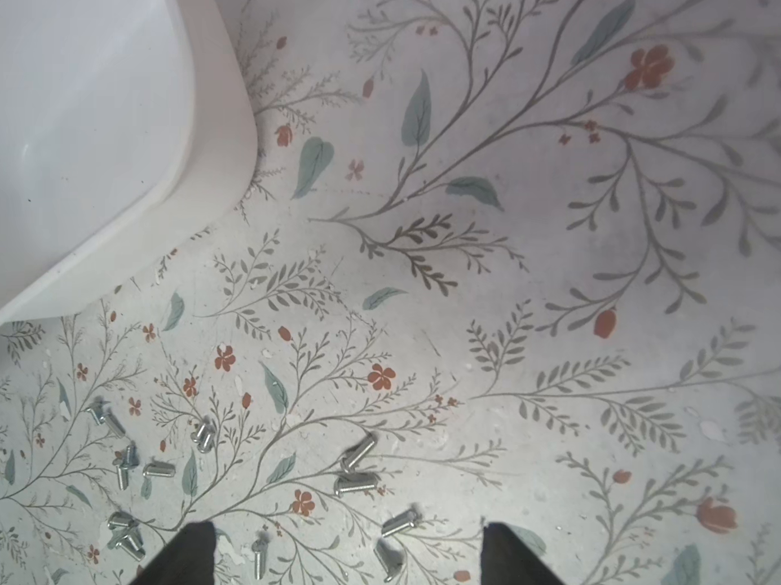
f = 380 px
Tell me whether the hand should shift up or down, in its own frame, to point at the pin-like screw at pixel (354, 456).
down
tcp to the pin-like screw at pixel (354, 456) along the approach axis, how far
0.093 m
